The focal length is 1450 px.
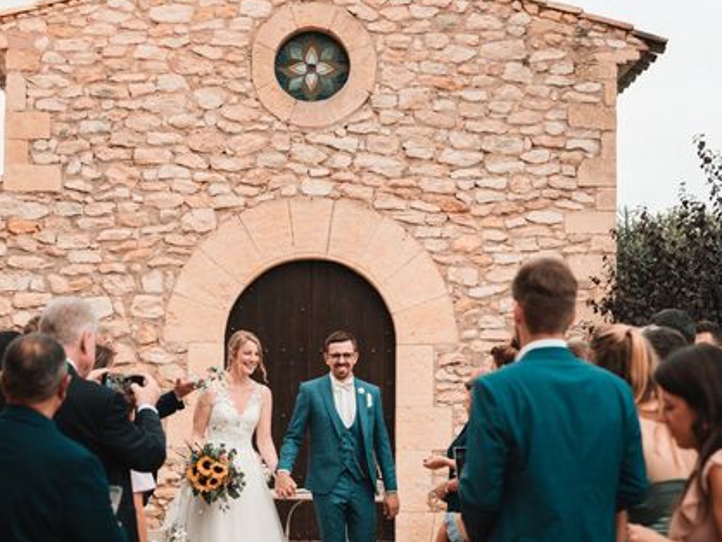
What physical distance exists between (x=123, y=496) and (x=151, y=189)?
6943 mm

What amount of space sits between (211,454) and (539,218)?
15.1 feet

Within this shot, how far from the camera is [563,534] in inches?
171

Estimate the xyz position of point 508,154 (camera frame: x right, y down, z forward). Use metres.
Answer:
(1.30, -1.02, 12.76)

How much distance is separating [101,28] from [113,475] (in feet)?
25.2

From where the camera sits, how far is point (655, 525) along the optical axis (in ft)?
15.8

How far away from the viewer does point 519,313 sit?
4.55 metres

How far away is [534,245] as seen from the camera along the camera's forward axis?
12.6 meters

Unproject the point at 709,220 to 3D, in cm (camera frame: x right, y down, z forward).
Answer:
(262, -38, 1093)

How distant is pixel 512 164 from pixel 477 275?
1.03 m

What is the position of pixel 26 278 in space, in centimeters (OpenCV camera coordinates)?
(-288, 7, 1249)

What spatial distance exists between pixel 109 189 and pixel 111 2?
165 cm

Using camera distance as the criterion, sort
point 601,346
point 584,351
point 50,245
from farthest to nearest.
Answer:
point 50,245, point 584,351, point 601,346

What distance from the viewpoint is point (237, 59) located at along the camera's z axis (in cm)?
1280

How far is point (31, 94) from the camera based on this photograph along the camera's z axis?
1268 centimetres

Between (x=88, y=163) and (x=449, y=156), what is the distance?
10.3 feet

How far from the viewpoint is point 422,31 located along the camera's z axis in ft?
42.2

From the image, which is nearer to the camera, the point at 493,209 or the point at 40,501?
the point at 40,501

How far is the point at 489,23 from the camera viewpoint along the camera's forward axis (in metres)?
12.9

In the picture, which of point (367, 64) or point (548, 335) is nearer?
point (548, 335)

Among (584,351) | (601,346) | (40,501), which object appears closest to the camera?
(40,501)

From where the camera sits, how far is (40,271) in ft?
41.0

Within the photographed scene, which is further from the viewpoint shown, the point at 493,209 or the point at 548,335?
the point at 493,209
